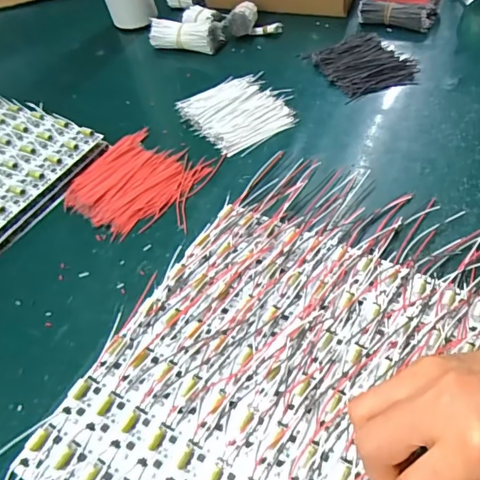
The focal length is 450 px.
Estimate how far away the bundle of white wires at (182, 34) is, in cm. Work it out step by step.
Edges: (148, 35), (225, 39)
Real span ≈ 10.0 cm
Span in the image = sqrt((225 - 148)^2 + (39 - 35)^2) = 77 px
Depth = focal length * real span / span in the image = 450 * 10.0 / 77 = 58.4 cm
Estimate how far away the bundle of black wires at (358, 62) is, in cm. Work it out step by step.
Edges: (328, 82), (415, 60)
Real span ≈ 10.8 cm
Span in the image = sqrt((415 - 328)^2 + (82 - 60)^2) = 90 px
Depth = focal length * real span / span in the image = 450 * 10.8 / 90 = 54.0 cm
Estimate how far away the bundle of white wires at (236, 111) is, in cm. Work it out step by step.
Edges: (195, 130), (286, 90)
Real span ≈ 11.1 cm
Span in the image = sqrt((286 - 195)^2 + (130 - 90)^2) = 99 px
Depth = focal length * real span / span in the image = 450 * 11.1 / 99 = 50.5 cm
